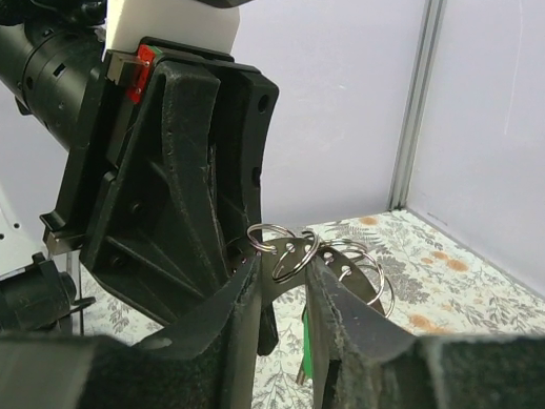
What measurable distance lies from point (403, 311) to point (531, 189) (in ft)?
1.063

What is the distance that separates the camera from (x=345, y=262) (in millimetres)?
152

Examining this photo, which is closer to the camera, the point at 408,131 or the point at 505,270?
the point at 505,270

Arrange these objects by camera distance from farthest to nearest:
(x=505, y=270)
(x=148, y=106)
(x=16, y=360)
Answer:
(x=505, y=270) > (x=148, y=106) > (x=16, y=360)

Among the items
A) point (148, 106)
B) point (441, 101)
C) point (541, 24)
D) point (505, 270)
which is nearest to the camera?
point (148, 106)

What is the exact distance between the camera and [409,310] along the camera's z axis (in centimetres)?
63.3

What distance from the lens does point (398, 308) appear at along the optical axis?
0.634 m

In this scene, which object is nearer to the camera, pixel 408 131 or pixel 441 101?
pixel 441 101

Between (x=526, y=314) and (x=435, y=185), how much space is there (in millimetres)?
359

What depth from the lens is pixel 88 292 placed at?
63.7cm

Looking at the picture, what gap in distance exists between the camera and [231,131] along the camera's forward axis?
17.3 centimetres

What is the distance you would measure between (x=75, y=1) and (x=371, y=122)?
31.44 inches

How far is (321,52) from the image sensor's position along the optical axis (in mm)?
800

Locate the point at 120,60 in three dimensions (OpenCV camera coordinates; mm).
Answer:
(-51, -48, 140)

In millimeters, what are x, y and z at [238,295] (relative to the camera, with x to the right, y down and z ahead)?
(-9, 23, 103)

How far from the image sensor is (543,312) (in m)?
0.640

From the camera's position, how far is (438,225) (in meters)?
0.906

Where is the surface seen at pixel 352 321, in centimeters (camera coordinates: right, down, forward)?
(1.7, 2.5, 8.6)

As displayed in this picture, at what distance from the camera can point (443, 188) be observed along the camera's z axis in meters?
0.894

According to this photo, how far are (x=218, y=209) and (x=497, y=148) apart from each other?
735 millimetres

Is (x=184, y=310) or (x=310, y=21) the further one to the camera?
(x=310, y=21)

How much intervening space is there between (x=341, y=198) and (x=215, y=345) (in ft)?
3.003

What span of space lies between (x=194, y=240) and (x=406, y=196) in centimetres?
92.7
